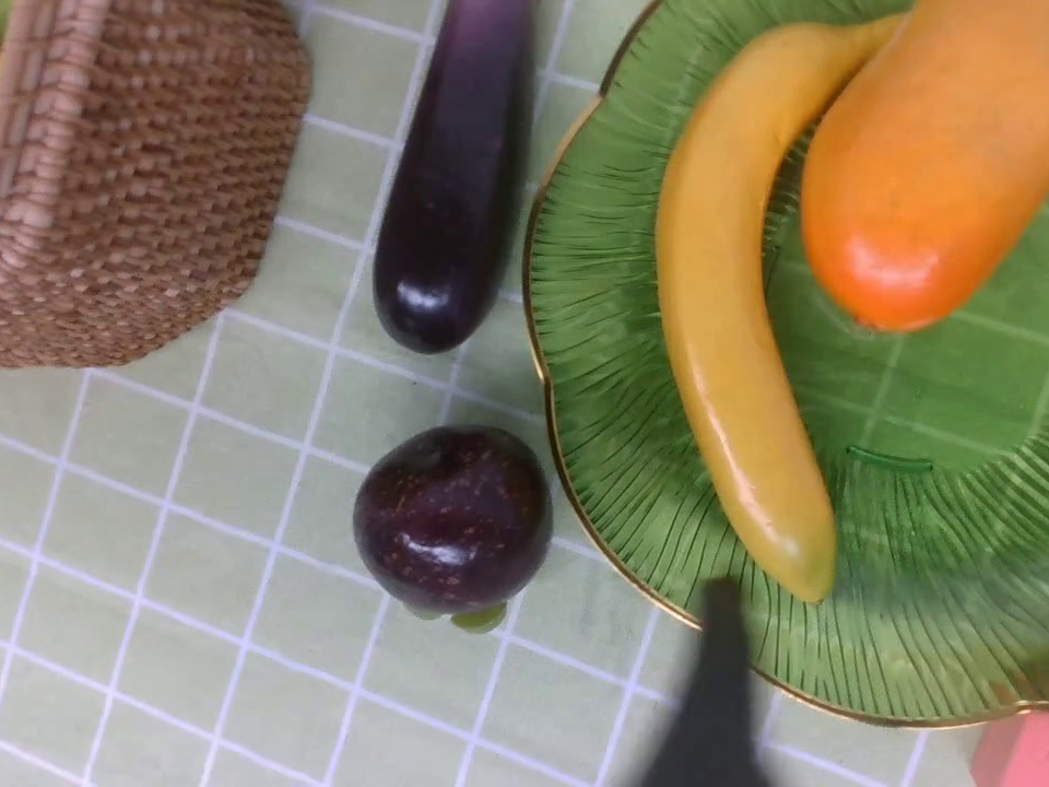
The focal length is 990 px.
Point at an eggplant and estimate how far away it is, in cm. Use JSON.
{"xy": [454, 195], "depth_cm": 32.7}
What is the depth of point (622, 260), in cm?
34.3
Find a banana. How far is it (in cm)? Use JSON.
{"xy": [775, 89], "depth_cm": 30.4}
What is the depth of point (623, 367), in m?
0.340
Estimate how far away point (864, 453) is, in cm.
33.0
